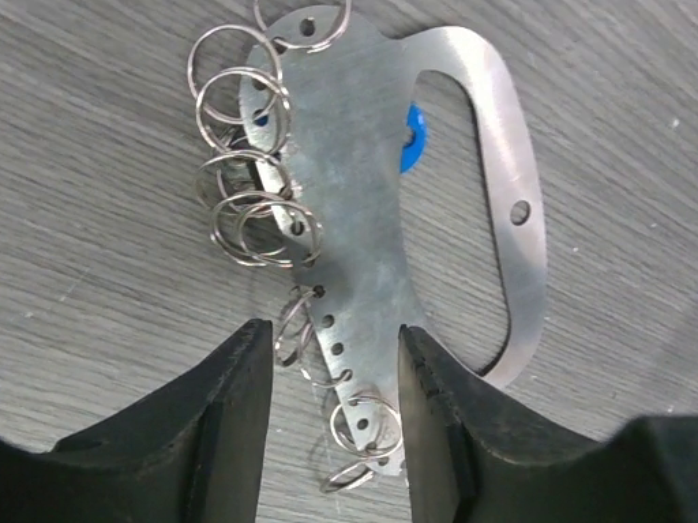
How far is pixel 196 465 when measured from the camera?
74 mm

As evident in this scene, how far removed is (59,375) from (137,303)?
29 mm

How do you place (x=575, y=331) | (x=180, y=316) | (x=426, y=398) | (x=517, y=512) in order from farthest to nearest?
1. (x=575, y=331)
2. (x=180, y=316)
3. (x=426, y=398)
4. (x=517, y=512)

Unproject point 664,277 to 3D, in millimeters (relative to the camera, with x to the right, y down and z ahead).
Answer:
(117, 6, 218)

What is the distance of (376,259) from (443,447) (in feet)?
0.298

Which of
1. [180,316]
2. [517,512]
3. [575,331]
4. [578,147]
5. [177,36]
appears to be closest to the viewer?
[517,512]

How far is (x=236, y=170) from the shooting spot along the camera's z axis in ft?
0.502

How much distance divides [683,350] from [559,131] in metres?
0.115

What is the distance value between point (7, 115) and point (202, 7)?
51 mm

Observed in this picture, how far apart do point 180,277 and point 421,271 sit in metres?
0.073

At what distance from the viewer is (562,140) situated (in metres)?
0.184

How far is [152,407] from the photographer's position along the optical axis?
9.0 centimetres

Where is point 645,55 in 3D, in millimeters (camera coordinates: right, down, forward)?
(92, -64, 183)

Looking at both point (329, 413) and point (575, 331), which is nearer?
point (329, 413)

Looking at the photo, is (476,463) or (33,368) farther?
(33,368)

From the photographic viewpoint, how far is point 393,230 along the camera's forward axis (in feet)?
0.555

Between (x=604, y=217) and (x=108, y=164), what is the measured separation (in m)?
0.156

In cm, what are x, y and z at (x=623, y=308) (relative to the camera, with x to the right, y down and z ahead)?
(10.1, 1.7, 21.7)

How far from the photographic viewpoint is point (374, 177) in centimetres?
16.1

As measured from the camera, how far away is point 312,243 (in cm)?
16.3

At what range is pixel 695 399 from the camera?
24.9 cm

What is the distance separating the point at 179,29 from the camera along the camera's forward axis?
0.457ft

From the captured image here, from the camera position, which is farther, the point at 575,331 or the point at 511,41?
the point at 575,331
